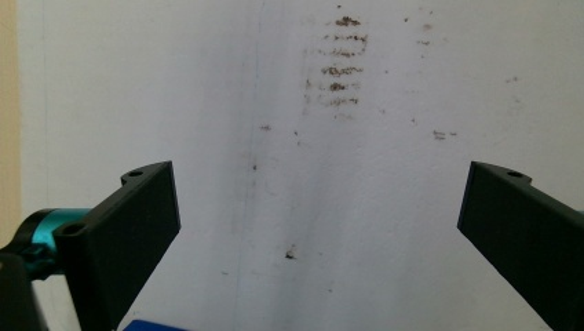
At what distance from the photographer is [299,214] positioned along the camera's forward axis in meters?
0.23

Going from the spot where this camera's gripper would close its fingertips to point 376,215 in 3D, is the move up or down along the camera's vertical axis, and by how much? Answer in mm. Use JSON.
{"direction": "down", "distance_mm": 30}

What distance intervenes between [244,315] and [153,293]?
0.08 metres

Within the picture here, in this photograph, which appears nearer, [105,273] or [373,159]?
[105,273]

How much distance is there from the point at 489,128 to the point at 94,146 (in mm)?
305

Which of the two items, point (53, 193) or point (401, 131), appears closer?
point (401, 131)

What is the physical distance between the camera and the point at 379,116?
0.705 ft

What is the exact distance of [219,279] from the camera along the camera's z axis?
24.9 centimetres

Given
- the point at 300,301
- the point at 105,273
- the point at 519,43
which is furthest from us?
the point at 300,301

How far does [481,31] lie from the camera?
19.9 centimetres

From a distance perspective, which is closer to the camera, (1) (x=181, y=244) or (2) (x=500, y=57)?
(2) (x=500, y=57)

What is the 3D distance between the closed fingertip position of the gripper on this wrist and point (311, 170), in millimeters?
113

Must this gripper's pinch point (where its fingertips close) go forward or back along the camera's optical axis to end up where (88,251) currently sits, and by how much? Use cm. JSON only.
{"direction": "back", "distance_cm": 5.4}

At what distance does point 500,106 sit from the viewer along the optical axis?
0.20m

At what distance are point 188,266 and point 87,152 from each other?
0.13 m

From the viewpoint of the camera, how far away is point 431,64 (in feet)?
0.68

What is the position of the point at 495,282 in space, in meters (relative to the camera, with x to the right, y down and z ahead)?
(0.151, 0.087, 0.221)

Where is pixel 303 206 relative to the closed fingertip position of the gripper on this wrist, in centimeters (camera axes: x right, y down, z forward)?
(-0.1, 2.4, 11.8)

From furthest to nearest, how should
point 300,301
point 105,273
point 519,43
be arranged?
point 300,301 > point 519,43 > point 105,273

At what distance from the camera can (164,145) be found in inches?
9.42

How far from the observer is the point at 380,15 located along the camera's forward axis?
0.675ft

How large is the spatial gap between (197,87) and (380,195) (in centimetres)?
16.1

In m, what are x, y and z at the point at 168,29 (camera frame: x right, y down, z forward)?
(-0.094, -0.103, 0.226)

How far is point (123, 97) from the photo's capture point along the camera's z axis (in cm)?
23.8

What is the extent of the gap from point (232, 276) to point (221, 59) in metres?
0.17

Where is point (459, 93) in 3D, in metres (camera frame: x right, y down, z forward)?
(0.116, -0.050, 0.206)

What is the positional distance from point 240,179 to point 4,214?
0.23m
